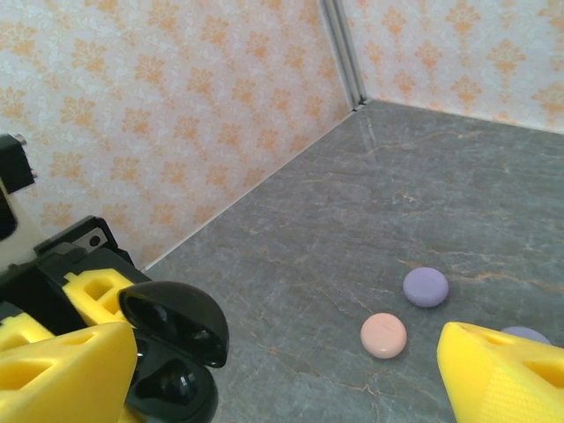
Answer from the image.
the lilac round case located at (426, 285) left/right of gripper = right
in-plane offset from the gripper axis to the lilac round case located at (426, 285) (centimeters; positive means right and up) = [16.0, -17.9]
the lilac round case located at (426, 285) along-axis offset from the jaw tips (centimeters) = 24.6
